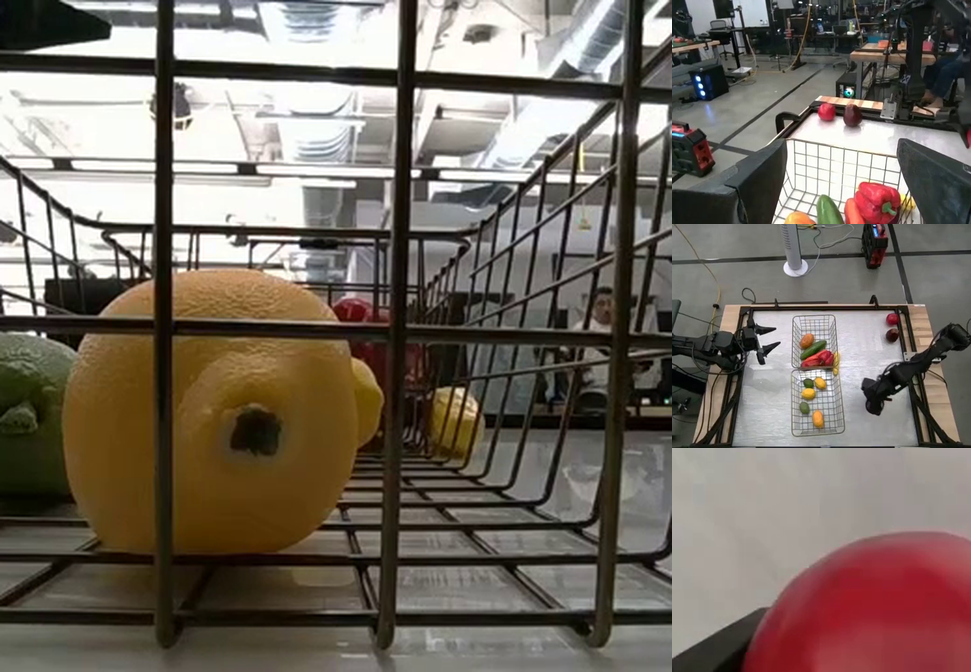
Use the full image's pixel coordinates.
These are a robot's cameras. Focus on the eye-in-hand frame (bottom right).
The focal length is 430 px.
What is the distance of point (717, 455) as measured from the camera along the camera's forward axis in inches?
8.21

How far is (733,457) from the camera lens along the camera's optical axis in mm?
205

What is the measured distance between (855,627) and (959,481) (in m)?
0.116

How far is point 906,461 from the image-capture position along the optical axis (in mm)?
170

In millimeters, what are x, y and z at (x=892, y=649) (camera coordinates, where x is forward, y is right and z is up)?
(64, 11, -13)

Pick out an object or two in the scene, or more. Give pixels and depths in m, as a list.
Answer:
- red apple (926, 660): 0.062 m

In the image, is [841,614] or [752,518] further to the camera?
[752,518]

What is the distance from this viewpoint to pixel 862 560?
7.4 cm

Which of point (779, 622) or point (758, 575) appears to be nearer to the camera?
point (779, 622)

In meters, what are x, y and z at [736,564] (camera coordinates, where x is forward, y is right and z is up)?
(0.221, -0.042, -0.002)

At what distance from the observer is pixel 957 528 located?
0.552 feet

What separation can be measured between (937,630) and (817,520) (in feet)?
0.446

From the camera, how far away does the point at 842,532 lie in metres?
0.189

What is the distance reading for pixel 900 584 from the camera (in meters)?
0.068

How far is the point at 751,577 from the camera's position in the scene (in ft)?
0.718

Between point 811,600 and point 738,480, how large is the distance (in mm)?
146

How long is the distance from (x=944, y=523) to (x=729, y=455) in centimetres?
10.6
